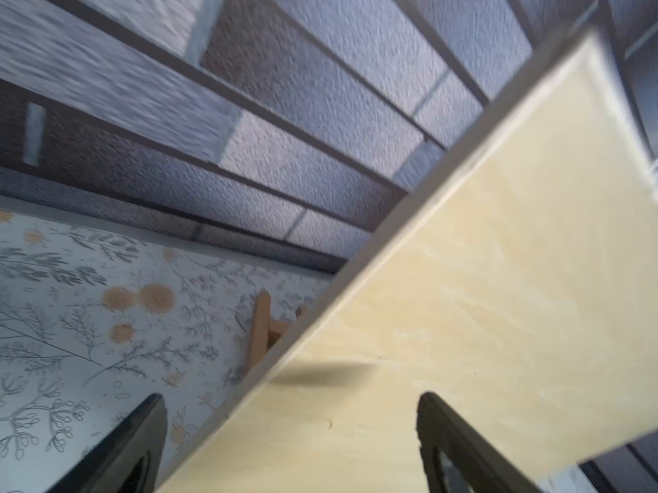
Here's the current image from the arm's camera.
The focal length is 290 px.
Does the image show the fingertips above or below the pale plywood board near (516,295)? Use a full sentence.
In the image, the fingertips are below the pale plywood board near (516,295).
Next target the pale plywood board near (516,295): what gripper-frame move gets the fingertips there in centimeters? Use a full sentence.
Relative to the jaws and in their own frame, the pale plywood board is 7.4 centimetres to the right, 3.0 centimetres up and 1.5 centimetres forward.
